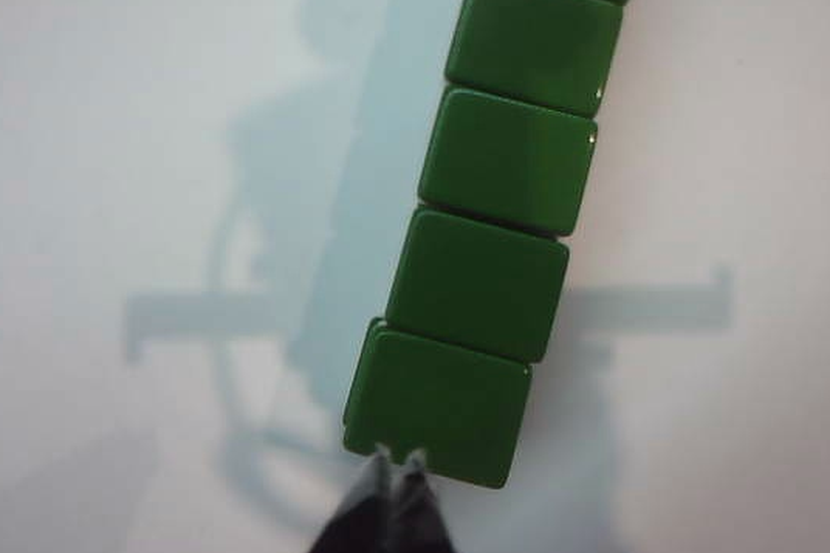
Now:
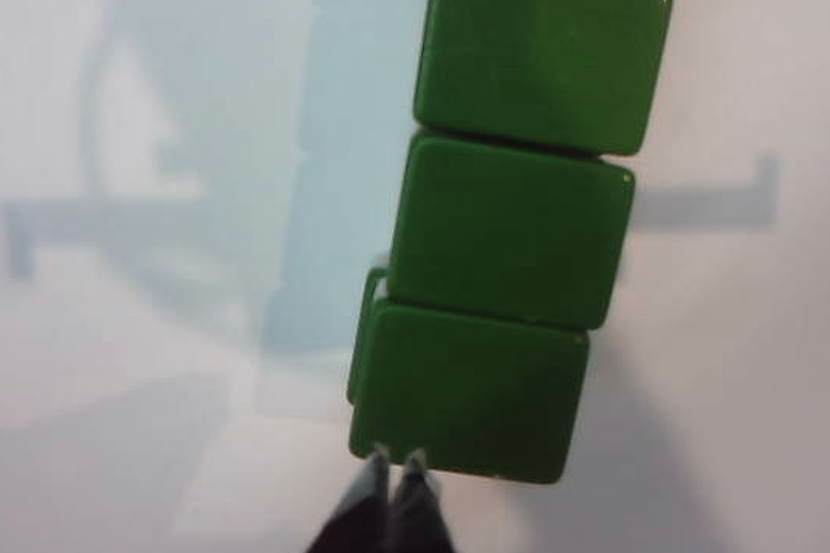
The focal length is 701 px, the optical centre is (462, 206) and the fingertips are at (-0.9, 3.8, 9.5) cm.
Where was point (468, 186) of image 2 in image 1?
[452, 246]
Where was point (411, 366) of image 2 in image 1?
[398, 380]
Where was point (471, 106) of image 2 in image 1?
[459, 190]
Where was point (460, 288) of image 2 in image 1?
[440, 322]
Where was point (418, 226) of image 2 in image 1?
[414, 272]
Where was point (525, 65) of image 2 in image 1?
[498, 167]
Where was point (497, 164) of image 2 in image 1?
[474, 232]
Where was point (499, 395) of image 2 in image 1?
[462, 409]
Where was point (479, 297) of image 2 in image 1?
[453, 329]
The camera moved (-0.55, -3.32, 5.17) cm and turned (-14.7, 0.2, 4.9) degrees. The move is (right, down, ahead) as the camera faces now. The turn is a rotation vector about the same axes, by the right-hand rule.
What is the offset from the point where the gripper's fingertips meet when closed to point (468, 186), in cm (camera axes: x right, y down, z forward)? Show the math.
In image 1: (452, 246)
Lens distortion: small
Corrected for the turn = (452, 246) rotated by (14.7, -0.2, -4.9) degrees = (445, 65)
Disparity in y = 65 - 186 = -121 px
Pixels from centre = 65 - 206 = -141 px
Depth = (focal length * move down - pixels from centre * move ahead) / disparity = (701 * (-3.32) - (-141) * 5.17) / (-121) = (-2327.32 - (-728.97)) / (-121) = -1598.35 / (-121) = 13.2 cm
Right of the camera = (x - centre x) * depth / focal length = (468 - 462) * 13.2 / 701 = 0.1 cm
Down from the camera = (y - centre y) * depth / focal length = (186 - 206) * 13.2 / 701 = -0.4 cm
Offset = (right, down, depth) - fingertips = (0.1, -0.4, 13.2) - (-0.9, 3.8, 9.5) = (1.0, -4.2, 3.7) cm
Between the fingers? no
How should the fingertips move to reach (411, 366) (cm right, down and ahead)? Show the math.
In image 1: (398, 380)
Lens distortion: small
Corrected for the turn = (398, 380) rotated by (14.7, -0.2, -4.9) degrees = (405, 202)
Disparity in y = 202 - 366 = -164 px
Pixels from centre = 202 - 206 = -4 px
Depth = (focal length * move down - pixels from centre * move ahead) / disparity = (701 * (-3.32) - (-4) * 5.17) / (-164) = (-2327.32 - (-20.68)) / (-164) = -2306.64 / (-164) = 14.1 cm
Right of the camera = (x - centre x) * depth / focal length = (411 - 462) * 14.1 / 701 = -1.0 cm
Down from the camera = (y - centre y) * depth / focal length = (366 - 206) * 14.1 / 701 = 3.2 cm
Offset = (right, down, depth) - fingertips = (-1.0, 3.2, 14.1) - (-0.9, 3.8, 9.5) = (-0.1, -0.6, 4.6) cm
Between the fingers? no
